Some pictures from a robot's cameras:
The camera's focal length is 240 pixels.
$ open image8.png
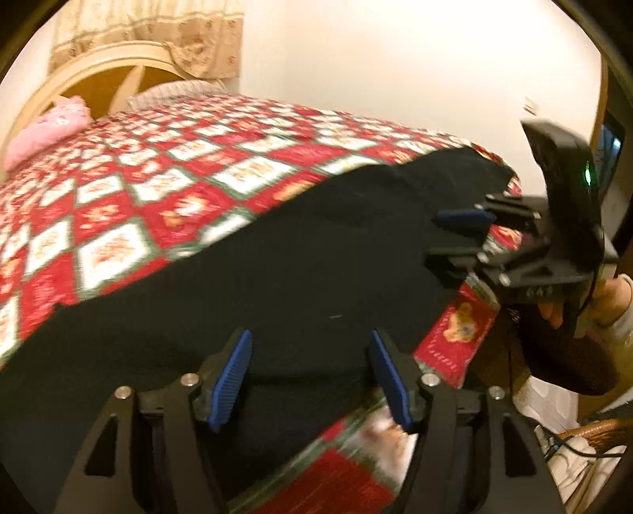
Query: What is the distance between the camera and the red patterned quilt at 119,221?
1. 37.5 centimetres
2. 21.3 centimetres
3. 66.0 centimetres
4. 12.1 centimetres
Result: 2.
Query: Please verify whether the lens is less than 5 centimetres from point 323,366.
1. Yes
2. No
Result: 2.
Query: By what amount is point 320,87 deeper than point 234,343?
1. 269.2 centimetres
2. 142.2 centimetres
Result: 2.
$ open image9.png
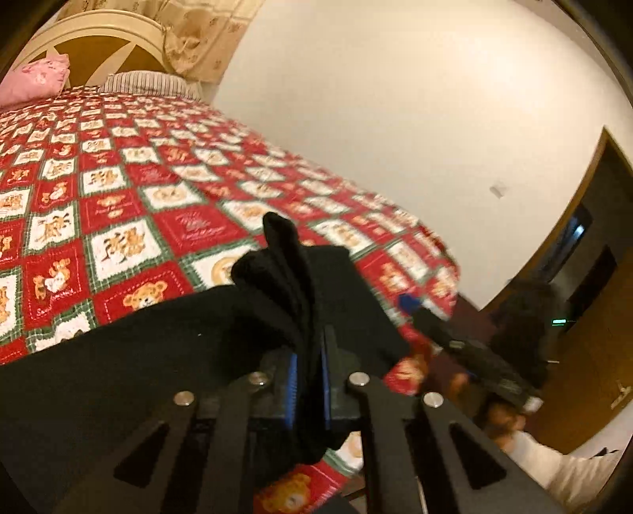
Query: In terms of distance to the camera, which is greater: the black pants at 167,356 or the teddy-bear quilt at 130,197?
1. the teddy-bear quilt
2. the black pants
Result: 1.
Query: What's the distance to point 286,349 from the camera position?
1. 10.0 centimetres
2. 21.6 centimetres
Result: 1.
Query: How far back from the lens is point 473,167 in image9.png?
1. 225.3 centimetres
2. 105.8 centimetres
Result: 2.
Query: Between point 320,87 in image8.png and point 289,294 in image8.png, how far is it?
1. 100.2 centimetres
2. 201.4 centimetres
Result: 2.
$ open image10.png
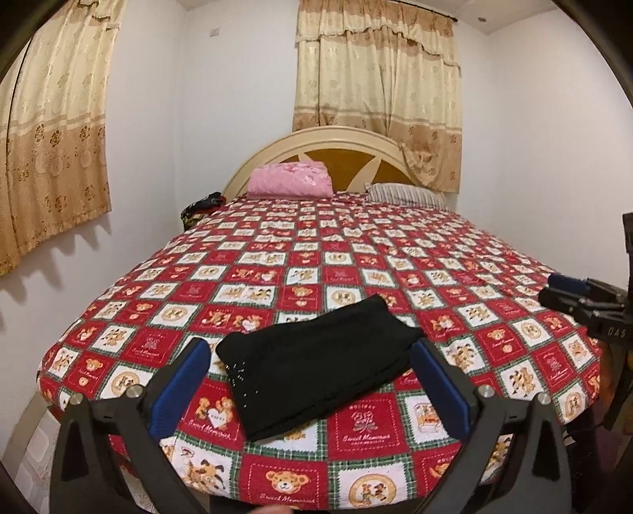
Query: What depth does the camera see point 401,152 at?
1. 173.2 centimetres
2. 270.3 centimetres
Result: 1.
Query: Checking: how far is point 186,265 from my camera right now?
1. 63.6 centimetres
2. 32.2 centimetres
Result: 1.
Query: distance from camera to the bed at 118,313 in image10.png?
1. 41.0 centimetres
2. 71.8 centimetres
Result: 1.
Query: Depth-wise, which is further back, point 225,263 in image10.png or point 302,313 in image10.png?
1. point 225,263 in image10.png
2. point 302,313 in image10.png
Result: 1.
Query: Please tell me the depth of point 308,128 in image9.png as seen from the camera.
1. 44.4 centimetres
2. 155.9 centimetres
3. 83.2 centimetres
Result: 2.
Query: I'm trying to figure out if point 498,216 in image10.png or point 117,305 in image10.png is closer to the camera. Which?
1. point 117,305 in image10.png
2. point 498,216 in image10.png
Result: 1.
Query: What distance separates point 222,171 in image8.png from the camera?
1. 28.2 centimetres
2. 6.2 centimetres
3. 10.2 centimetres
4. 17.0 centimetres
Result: 1.
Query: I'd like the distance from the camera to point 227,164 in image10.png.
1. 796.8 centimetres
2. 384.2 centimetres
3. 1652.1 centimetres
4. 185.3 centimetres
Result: 4.
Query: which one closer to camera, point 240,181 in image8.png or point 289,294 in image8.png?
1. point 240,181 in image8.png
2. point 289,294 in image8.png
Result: 2.
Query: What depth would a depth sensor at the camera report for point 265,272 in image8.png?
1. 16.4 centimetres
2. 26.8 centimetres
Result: 1.
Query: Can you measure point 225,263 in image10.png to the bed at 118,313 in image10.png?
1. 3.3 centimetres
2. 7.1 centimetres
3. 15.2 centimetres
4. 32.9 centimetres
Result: 4.
